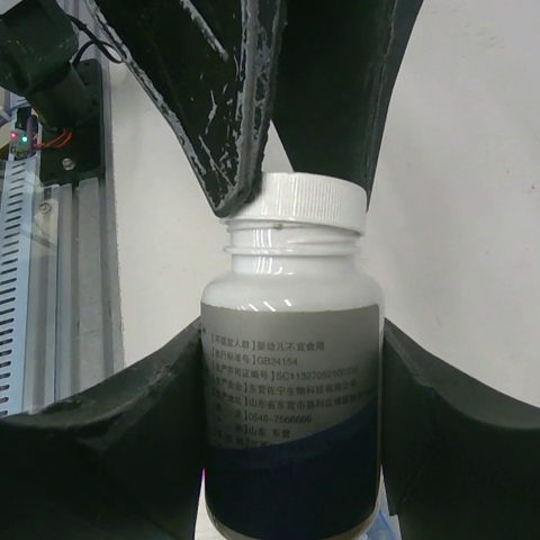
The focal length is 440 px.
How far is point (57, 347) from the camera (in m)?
0.384
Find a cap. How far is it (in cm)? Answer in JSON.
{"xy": [300, 197], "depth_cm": 10.2}
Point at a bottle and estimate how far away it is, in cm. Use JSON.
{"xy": [293, 321], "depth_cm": 9.8}
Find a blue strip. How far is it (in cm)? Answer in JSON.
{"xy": [308, 488], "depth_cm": 10.0}
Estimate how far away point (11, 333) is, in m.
0.395
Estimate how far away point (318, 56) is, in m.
0.124
